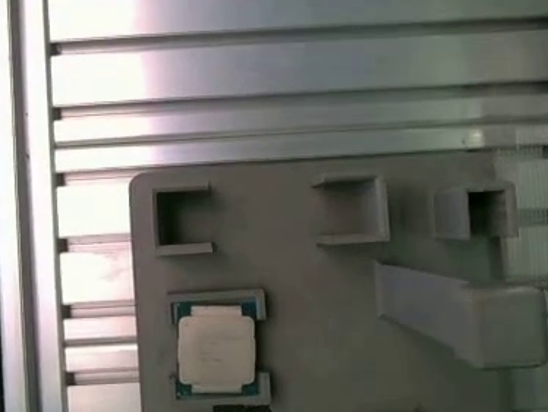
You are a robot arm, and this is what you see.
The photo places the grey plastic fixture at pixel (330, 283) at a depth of 349 millimetres.
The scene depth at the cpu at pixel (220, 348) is 325 millimetres.
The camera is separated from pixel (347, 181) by 324 millimetres.
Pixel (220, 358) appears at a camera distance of 325 millimetres.
